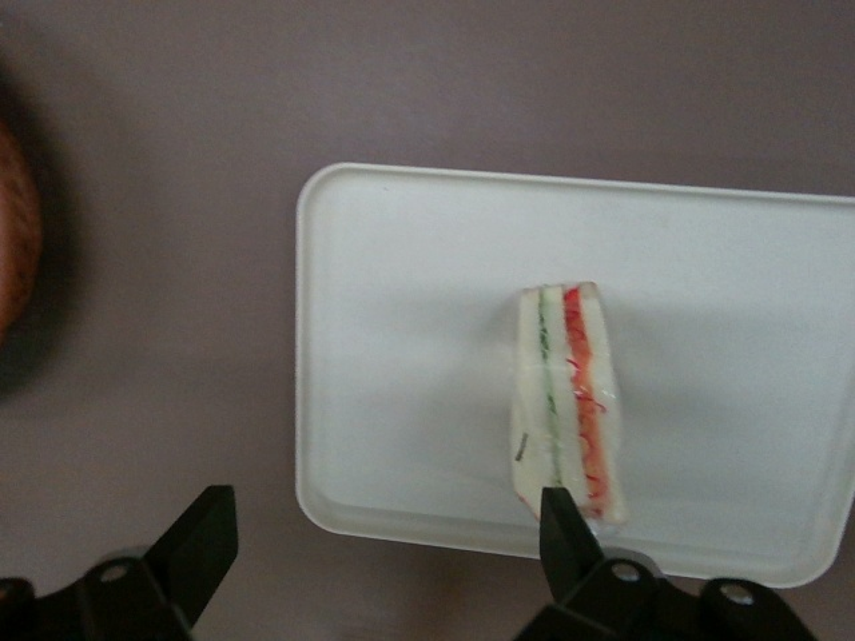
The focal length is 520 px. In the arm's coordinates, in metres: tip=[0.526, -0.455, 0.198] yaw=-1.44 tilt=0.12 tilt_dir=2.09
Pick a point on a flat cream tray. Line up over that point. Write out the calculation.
Flat cream tray: at (401, 335)
Where the gripper would land: (442, 344)
Offset right in the picture ≈ -0.027 m
Offset up in the picture ≈ 0.006 m
Picture right, in the arm's axes = (cos(yaw), sin(yaw)) = (cos(-1.44), sin(-1.44)) = (0.130, -0.991)
Picture up, in the arm's axes = (-sin(yaw), cos(yaw)) = (0.991, 0.130)
Move = offset right × picture right + offset up × picture up = -0.027 × (0.130, -0.991) + 0.006 × (0.991, 0.130) = (0.002, 0.028) m
Target = tip + move = (0.526, -0.455) + (0.002, 0.028) = (0.528, -0.427) m
Length of the move = √(0.002² + 0.028²) = 0.028 m
Already lined up (within 0.02 m)? 0.028 ≥ 0.02, so no
